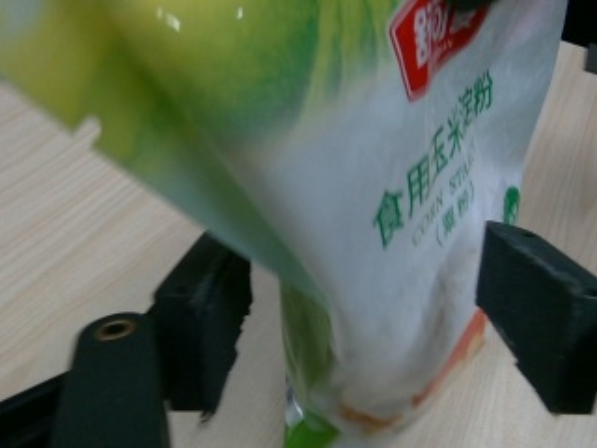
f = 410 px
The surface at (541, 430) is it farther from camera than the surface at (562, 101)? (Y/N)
N
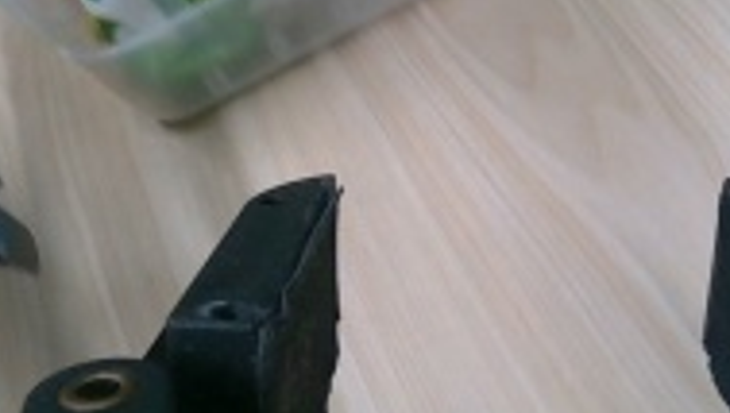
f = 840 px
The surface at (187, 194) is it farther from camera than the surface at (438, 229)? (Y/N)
Y
